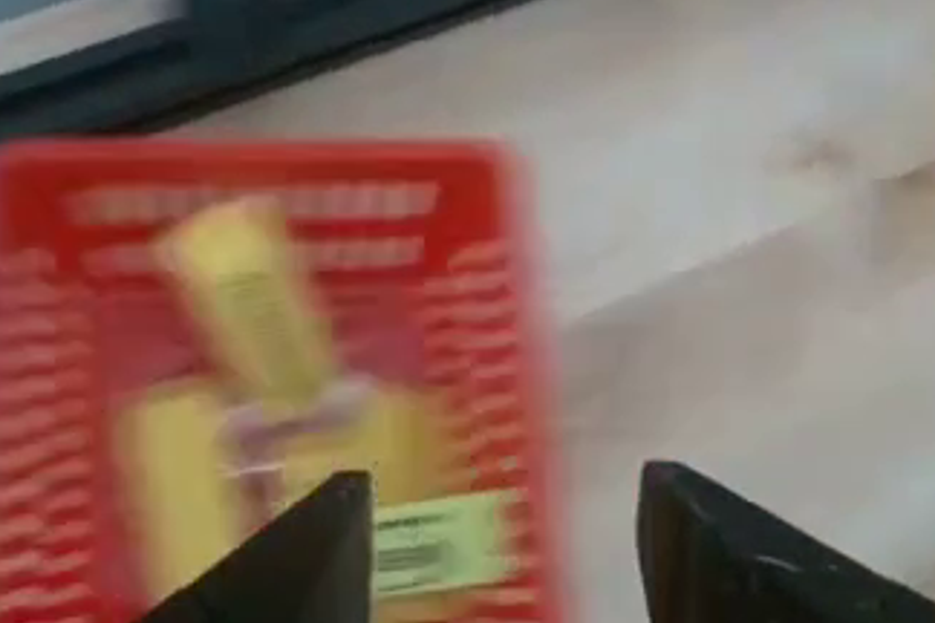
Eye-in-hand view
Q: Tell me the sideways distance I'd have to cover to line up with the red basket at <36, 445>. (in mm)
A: Roughly 94mm left.
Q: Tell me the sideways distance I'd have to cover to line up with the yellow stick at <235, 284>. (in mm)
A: Roughly 52mm left.
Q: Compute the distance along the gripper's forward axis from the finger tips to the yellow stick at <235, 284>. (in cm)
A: Looks like 9.5cm.
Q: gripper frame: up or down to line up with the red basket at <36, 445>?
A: The gripper should go down.
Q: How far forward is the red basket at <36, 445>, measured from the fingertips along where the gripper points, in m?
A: Still 0.082m.
